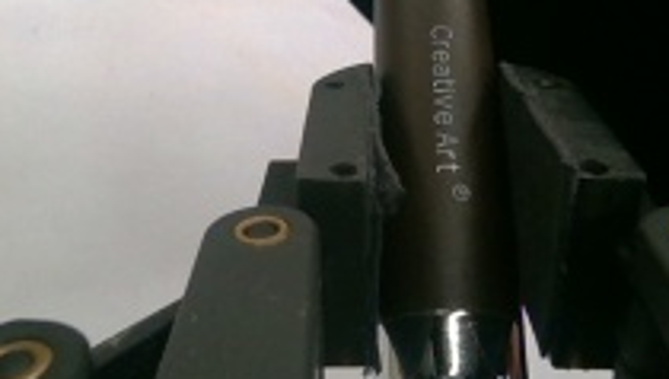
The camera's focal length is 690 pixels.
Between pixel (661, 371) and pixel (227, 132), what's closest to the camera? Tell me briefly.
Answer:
It's pixel (661, 371).
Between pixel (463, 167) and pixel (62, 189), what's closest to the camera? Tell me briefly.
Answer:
It's pixel (463, 167).
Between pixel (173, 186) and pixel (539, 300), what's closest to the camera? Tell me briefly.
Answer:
It's pixel (539, 300).
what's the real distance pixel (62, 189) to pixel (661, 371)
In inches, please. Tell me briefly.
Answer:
The distance is about 7 inches.
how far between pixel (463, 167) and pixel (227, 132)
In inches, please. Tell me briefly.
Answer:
Around 8 inches.
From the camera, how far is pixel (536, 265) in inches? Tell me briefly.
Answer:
That's 3 inches.
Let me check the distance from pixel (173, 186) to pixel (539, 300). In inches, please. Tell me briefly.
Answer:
Roughly 7 inches in a straight line.
